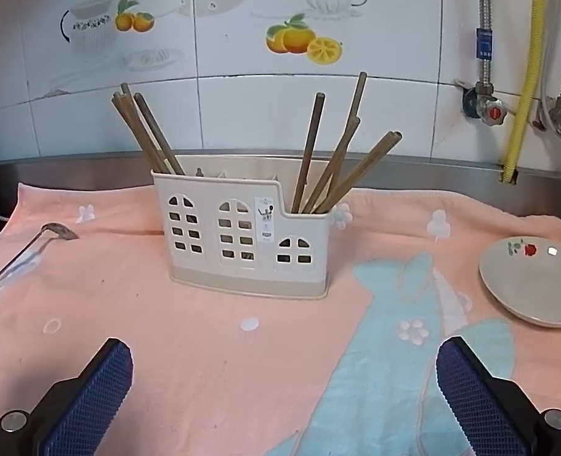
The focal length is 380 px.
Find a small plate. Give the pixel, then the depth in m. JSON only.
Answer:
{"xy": [545, 282], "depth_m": 0.404}

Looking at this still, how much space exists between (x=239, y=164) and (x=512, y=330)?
0.36 metres

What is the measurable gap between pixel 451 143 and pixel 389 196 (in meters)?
0.12

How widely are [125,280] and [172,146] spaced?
0.22 meters

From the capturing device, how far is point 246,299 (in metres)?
0.43

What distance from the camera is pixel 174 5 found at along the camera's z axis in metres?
0.45

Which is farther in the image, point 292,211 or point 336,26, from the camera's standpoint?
point 336,26

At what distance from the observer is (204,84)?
1.638ft

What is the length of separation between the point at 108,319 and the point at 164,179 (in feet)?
0.56

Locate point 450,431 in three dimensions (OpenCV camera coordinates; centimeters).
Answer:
(14.2, 16.9, 26.1)

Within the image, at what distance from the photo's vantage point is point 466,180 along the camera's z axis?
48.5cm

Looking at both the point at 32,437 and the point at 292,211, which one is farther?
the point at 292,211

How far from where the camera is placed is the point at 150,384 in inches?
12.44

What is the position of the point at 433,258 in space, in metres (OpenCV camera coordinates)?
(0.209, 0.041, 0.488)

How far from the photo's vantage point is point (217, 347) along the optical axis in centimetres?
36.1

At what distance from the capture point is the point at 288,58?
468 millimetres

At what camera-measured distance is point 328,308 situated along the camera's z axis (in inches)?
16.25

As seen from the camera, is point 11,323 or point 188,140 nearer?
point 11,323
